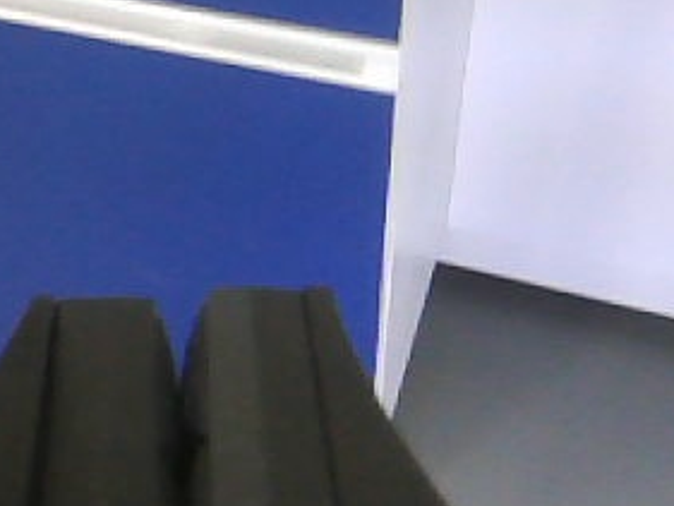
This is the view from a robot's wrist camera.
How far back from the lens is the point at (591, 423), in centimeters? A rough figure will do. 124
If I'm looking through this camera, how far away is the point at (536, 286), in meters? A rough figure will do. 1.37
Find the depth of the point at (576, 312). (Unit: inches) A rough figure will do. 53
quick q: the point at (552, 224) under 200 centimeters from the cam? yes
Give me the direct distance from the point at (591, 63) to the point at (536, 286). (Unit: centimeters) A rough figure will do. 33
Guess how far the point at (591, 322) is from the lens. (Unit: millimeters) 1333
